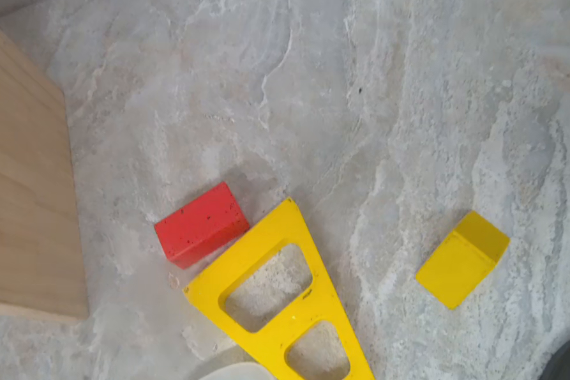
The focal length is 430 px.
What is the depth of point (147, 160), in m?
0.353
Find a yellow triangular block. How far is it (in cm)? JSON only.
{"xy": [278, 231], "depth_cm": 29.7}
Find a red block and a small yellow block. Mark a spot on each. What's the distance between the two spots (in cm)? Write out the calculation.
Red block: at (210, 220), depth ≈ 29.3 cm
Small yellow block: at (470, 250), depth ≈ 25.5 cm
Offset across the image ≈ 15.9 cm
Depth offset = 29.3 − 25.5 = 3.8 cm
Total distance = √(offset across the image² + depth offset²) = √(15.9² + 3.8²) = 16.3 cm
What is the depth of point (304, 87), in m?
0.345
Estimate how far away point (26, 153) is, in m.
0.306
